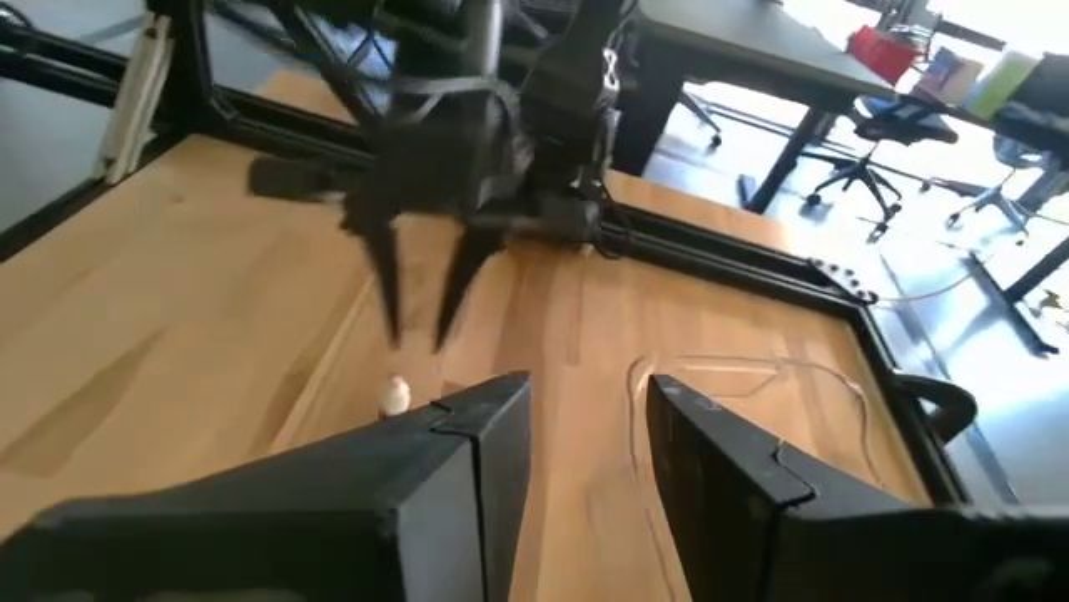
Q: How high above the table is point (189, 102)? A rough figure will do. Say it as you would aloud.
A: twenty-eight millimetres
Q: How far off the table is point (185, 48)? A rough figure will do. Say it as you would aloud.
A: seventy-nine millimetres
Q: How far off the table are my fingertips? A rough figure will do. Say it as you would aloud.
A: two hundred forty-three millimetres
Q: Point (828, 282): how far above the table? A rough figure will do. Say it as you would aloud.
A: sixteen millimetres
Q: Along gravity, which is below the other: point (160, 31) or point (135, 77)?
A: point (135, 77)
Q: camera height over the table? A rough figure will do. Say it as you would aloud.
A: three hundred twenty-six millimetres
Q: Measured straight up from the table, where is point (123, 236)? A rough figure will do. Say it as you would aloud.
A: zero millimetres
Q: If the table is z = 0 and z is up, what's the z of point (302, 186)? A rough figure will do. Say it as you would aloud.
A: one hundred fifty-three millimetres
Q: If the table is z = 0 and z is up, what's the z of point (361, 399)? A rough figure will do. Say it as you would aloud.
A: zero millimetres
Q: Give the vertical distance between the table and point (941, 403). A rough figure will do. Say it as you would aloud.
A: twenty-two millimetres
